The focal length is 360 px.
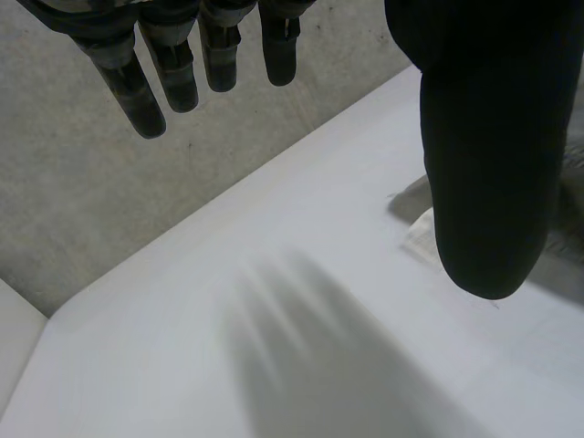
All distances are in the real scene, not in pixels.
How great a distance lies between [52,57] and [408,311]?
581 mm

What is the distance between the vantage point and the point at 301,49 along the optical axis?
639mm

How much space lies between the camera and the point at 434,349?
0.230 m

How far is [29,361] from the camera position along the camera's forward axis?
1.584 ft

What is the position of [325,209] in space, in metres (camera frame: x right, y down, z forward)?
(0.040, -0.016, 0.443)

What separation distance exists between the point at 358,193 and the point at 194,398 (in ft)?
0.917

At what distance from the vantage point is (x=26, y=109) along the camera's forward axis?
1.690 ft

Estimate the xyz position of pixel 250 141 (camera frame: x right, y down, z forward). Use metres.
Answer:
(-0.077, -0.145, 0.650)

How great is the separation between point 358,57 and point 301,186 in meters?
0.327

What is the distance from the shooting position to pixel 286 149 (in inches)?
26.64

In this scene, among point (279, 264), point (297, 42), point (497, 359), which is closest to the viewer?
point (497, 359)

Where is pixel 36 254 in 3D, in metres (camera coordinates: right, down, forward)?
(-0.412, 0.052, 0.570)

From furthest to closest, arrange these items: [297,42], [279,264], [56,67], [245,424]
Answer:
[297,42] > [56,67] > [279,264] > [245,424]

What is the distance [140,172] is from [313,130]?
321 millimetres

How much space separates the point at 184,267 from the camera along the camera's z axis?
0.493 metres

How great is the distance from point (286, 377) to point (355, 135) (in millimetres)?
418

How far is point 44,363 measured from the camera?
46.0 centimetres

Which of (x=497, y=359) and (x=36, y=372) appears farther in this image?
(x=36, y=372)

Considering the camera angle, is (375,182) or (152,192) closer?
(375,182)

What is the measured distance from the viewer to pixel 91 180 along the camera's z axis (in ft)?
1.874

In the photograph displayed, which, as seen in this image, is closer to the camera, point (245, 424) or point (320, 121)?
point (245, 424)

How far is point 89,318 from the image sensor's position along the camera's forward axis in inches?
19.98

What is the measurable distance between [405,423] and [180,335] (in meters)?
0.250
